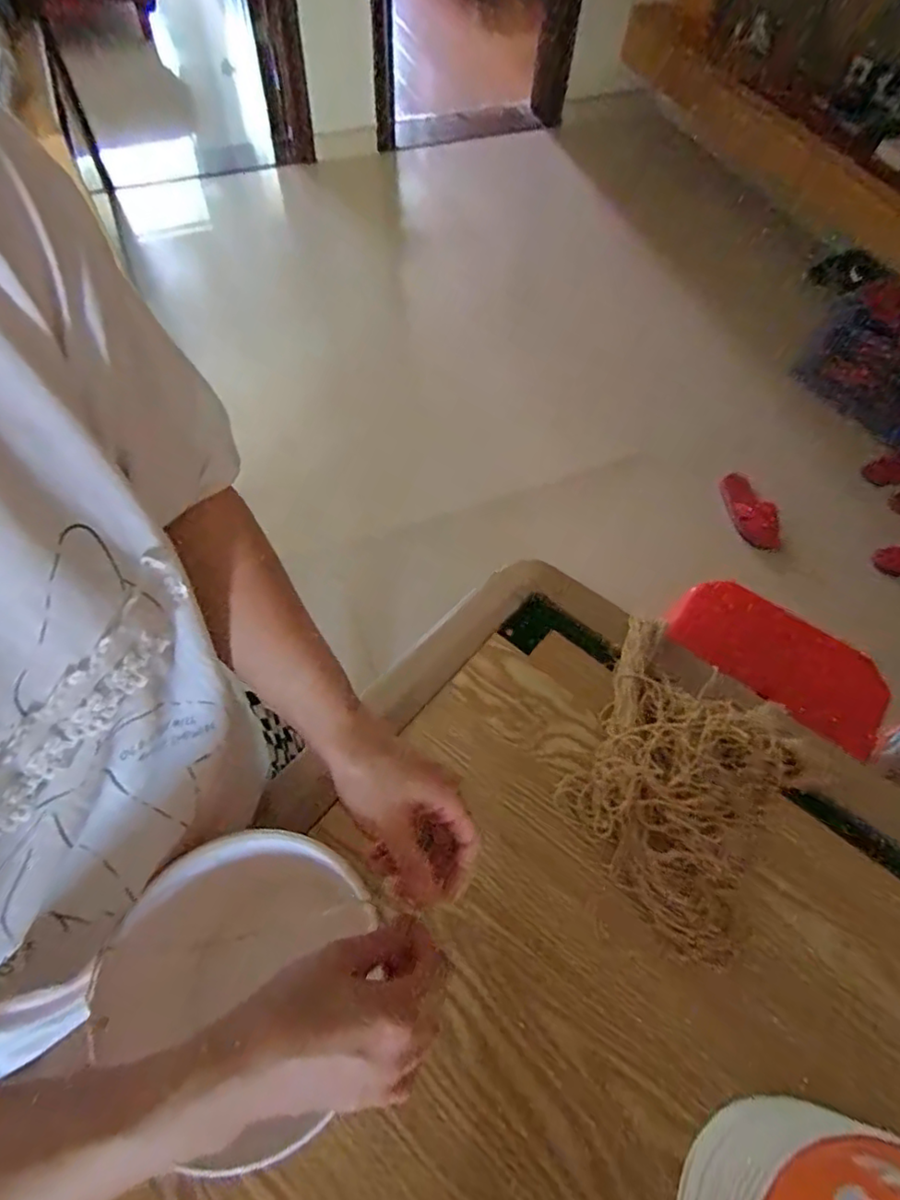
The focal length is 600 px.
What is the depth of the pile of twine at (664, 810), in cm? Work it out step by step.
Edge pixels: (767, 705), (666, 937)
Real size: about 22.4 cm
Size in the image = sqrt((767 - 666)^2 + (937 - 705)^2) = 253 px
Distance = focal length * real size / size in the image = 600 * 22.4 / 253 = 53.1 cm
